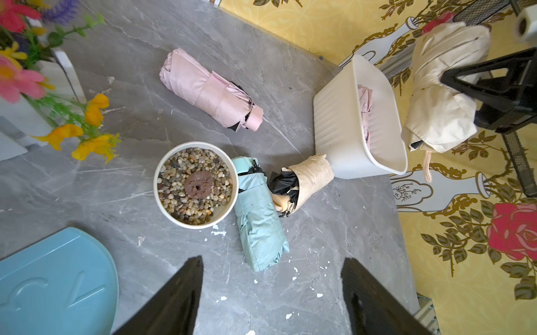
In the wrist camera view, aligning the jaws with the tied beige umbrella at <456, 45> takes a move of 25 cm to the right and 11 cm up.
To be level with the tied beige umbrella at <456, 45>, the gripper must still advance 23 cm.
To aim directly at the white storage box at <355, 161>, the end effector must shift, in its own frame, down.
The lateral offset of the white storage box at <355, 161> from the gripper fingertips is 17 cm to the right.
